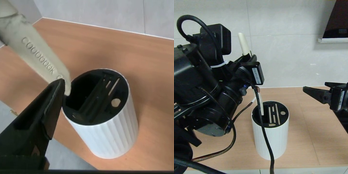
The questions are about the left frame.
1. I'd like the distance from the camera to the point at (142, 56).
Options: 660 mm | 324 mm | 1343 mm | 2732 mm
660 mm
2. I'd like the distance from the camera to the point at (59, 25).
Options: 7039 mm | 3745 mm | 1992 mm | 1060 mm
1060 mm
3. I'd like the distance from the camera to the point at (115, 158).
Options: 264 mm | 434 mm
434 mm
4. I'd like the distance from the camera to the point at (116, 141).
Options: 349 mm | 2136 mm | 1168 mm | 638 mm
349 mm
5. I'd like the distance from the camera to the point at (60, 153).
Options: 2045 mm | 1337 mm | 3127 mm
1337 mm
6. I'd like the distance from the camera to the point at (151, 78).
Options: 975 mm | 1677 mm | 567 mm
567 mm
